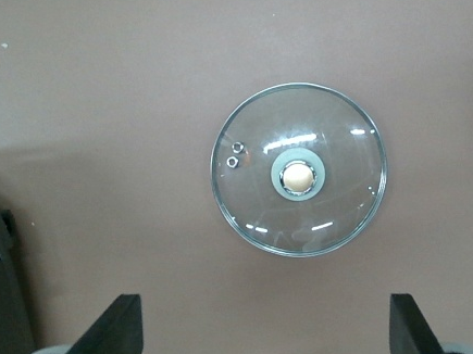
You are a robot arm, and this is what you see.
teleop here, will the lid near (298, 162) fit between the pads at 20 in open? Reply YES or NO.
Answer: YES
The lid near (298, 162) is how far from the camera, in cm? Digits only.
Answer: 55.2
